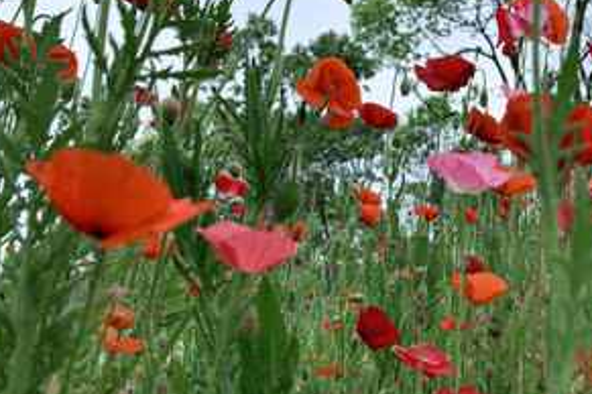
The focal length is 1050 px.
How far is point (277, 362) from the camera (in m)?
0.547
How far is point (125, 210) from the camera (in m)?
0.420
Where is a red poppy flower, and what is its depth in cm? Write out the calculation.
Position in the image: (110, 195)
Edges: (27, 169), (212, 210)
Span in the image = √((212 − 27)² + (210 − 169)²) = 189 px
Real span ≈ 7.5 cm
Depth = focal length × real span / span in the image = 1050 × 7.5 / 189 = 41.7 cm
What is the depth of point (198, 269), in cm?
56.1
